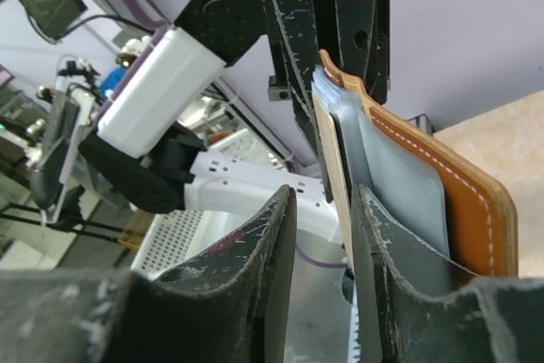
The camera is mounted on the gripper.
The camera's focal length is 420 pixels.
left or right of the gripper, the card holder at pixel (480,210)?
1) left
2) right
2
